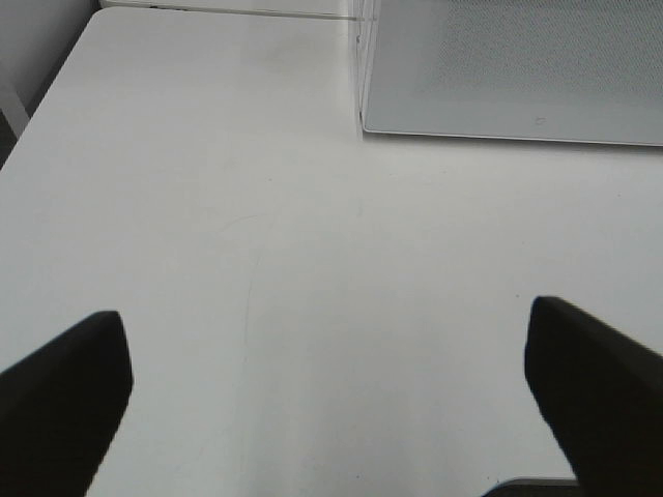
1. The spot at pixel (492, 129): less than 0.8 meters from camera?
Yep.
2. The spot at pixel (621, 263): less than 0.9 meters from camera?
Yep.
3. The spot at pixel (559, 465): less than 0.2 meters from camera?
Nope.
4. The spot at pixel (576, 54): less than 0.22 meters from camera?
Nope.
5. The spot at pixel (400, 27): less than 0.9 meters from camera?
Yep.
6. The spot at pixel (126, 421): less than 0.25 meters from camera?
Nope.
